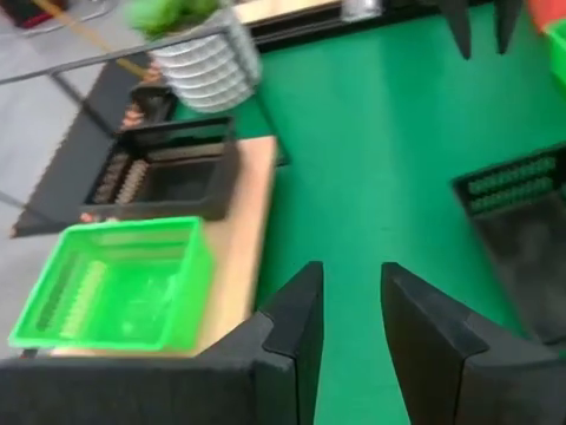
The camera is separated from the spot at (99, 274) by 40.2 centimetres.
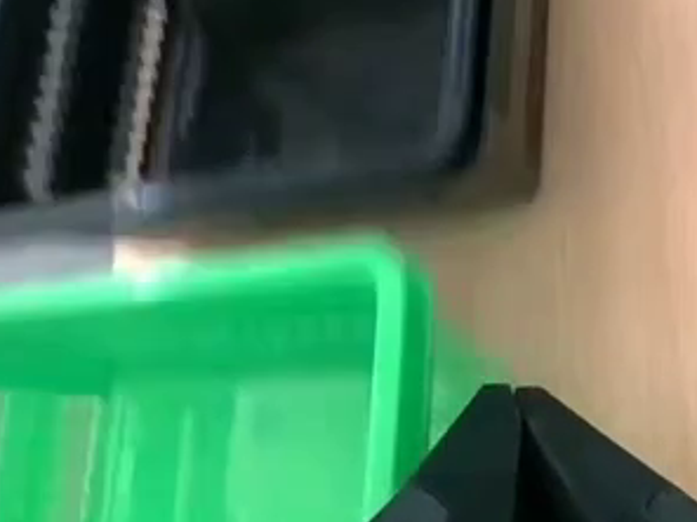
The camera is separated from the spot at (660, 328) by 14.2 centimetres.
